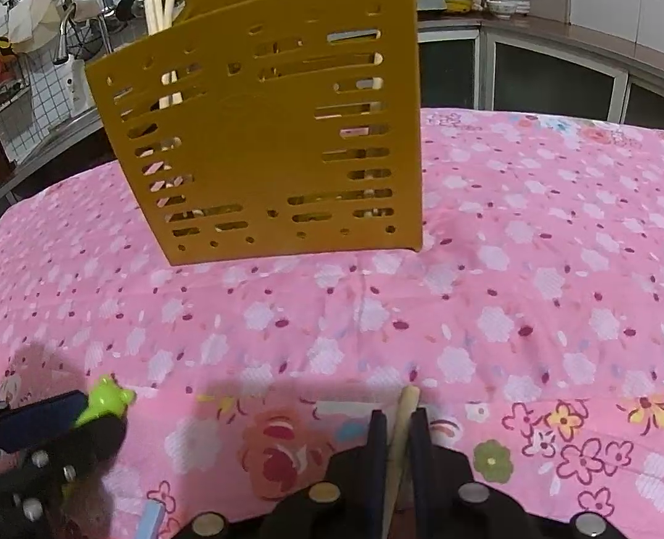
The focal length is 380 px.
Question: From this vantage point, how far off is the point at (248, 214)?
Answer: 19.0 cm

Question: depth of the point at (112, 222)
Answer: 28.4 cm

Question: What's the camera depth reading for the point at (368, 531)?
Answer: 6.1 cm

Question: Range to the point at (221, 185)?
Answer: 18.0 cm

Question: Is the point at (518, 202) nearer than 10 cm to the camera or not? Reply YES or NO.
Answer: NO

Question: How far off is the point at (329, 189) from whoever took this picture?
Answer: 17.5 cm

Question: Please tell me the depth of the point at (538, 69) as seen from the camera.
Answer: 91.8 cm

